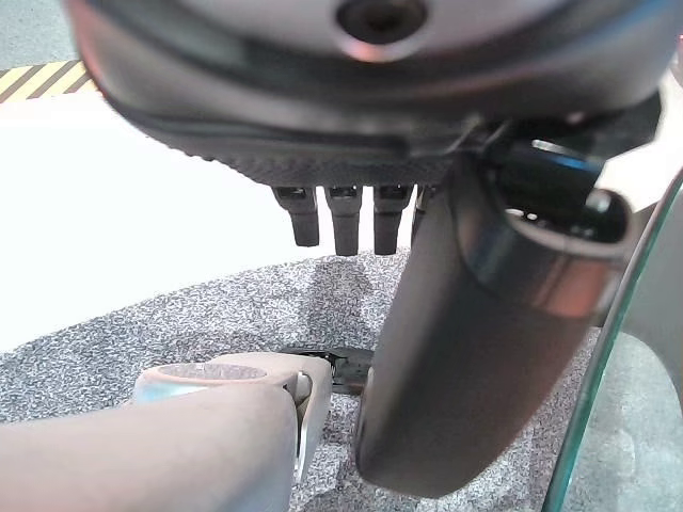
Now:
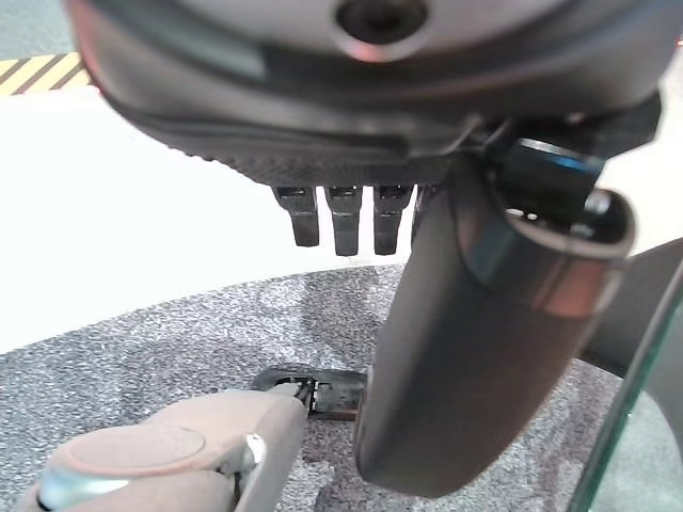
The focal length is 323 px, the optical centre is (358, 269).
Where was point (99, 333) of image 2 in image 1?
[123, 318]
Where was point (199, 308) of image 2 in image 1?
[217, 292]
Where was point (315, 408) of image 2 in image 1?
[332, 380]
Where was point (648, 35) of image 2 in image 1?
on the gripper
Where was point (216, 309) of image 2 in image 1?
[233, 293]
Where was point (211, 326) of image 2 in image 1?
[230, 309]
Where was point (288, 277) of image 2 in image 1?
[300, 262]
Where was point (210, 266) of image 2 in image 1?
[226, 253]
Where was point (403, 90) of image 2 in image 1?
on the gripper
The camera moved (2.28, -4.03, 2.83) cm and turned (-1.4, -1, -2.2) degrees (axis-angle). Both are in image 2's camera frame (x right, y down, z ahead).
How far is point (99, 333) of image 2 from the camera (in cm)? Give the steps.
Match in image 1: (123, 318)
Lens distortion: small
Without the rotation = (123, 318) rotated by (1.4, 1, 2.2) degrees = (131, 301)
Disparity in x = 131 - 99 = 32 px
Pixels from centre = 131 - 358 = -227 px
Depth = (focal length * move right - pixels from centre * move ahead) / disparity = (323 * 2.28 - (-227) * 2.83) / 32 = (736.44 - (-642.41)) / 32 = 1378.85 / 32 = 43.1 cm
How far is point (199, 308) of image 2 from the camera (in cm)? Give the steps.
Match in image 1: (217, 292)
Lens distortion: small
Without the rotation = (217, 292) rotated by (1.4, 1, 2.2) degrees = (223, 279)
Disparity in y = 279 - 308 = -29 px
Pixels from centre = 279 - 269 = 10 px
Depth = (focal length * move down - pixels from centre * move ahead) / disparity = (323 * (-4.03) - 10 * 2.83) / (-29) = (-1301.69 - 28.3) / (-29) = -1329.99 / (-29) = 45.9 cm
